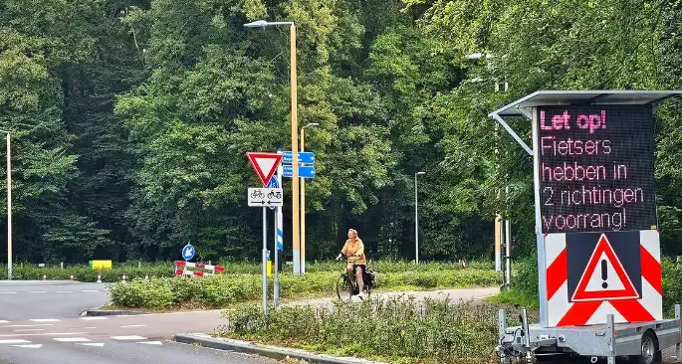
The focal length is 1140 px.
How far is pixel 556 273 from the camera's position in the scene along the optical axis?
13830 millimetres

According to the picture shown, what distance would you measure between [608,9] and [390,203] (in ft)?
143

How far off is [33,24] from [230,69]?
12.1m

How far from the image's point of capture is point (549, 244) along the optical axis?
13762mm

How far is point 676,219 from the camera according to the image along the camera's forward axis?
23342 mm

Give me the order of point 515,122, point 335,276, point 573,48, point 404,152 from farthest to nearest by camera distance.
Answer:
point 404,152 > point 335,276 > point 515,122 > point 573,48

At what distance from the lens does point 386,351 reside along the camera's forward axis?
15852 millimetres

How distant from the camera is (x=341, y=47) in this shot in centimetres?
5260

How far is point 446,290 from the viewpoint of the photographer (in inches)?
1483

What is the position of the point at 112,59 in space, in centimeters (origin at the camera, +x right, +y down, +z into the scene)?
(-1212, -652, 6111)

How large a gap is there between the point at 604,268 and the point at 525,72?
6.37 meters

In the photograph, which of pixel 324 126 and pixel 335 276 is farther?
pixel 324 126

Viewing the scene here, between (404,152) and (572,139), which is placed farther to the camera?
(404,152)

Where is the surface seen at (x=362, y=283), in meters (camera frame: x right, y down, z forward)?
(0.57, 2.64, 29.41)

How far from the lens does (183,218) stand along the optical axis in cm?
5404

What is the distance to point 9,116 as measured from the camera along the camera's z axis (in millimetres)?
56533

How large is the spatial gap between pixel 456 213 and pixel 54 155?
20.4 m

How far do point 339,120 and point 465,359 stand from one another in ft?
125

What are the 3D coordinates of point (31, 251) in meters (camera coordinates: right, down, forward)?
(-16.24, 3.64, 60.65)

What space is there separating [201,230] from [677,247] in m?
33.6

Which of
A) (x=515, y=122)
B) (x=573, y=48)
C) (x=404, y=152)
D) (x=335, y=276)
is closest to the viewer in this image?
(x=573, y=48)

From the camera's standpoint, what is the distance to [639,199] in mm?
13846

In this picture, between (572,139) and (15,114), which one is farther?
(15,114)
